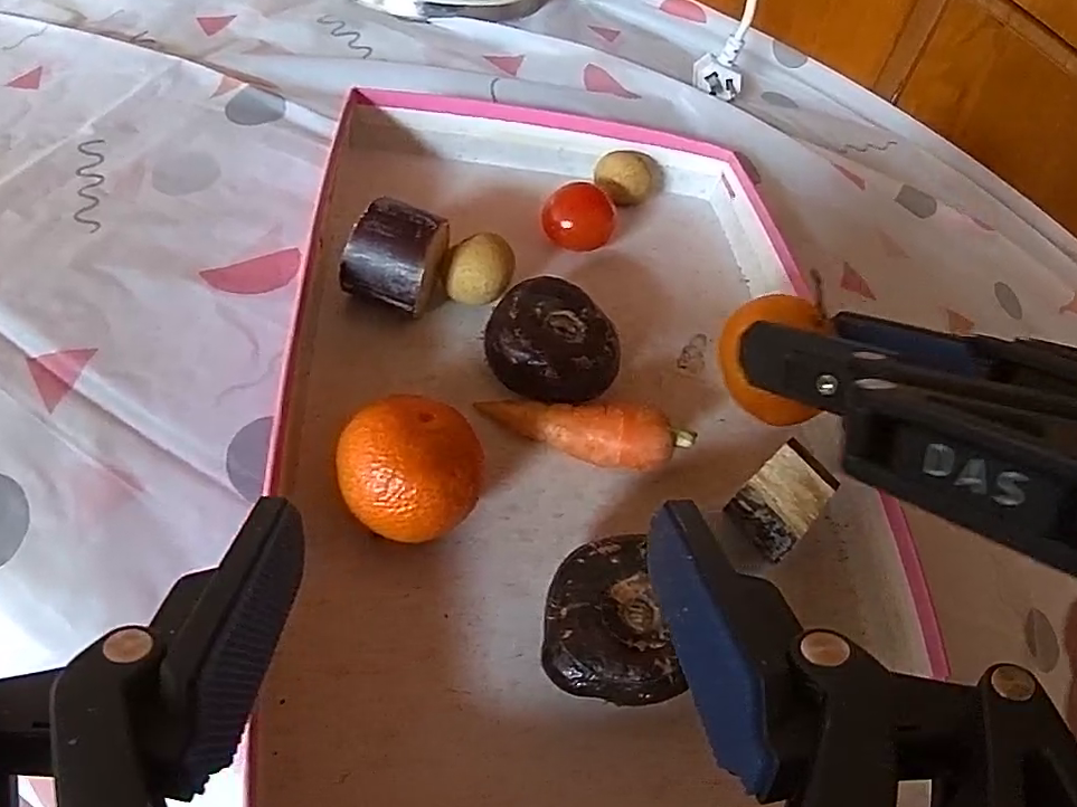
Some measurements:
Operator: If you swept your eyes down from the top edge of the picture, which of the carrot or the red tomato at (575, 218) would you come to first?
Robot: The red tomato
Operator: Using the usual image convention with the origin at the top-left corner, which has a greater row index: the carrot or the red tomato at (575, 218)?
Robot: The carrot
